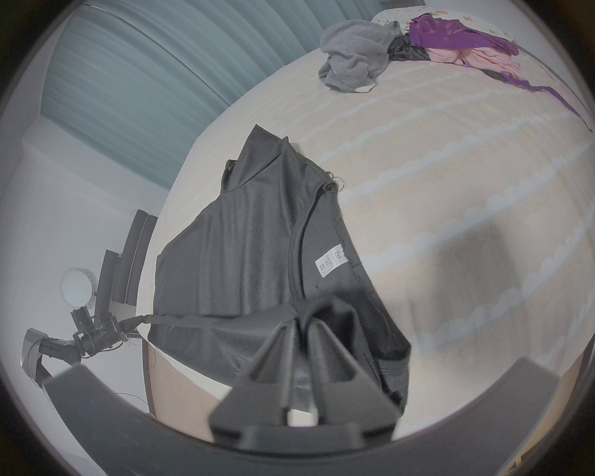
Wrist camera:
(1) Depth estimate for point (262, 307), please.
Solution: Maybe 6.7 in.
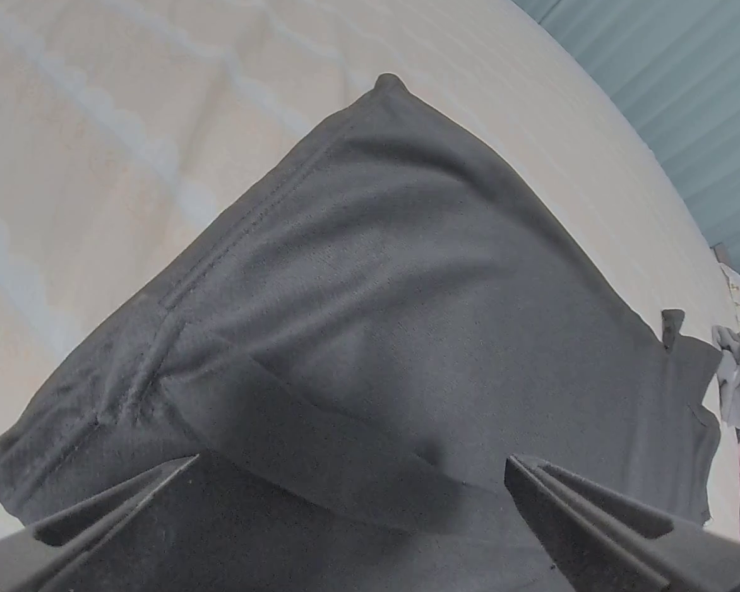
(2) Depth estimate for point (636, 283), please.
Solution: Maybe 12.2 in.
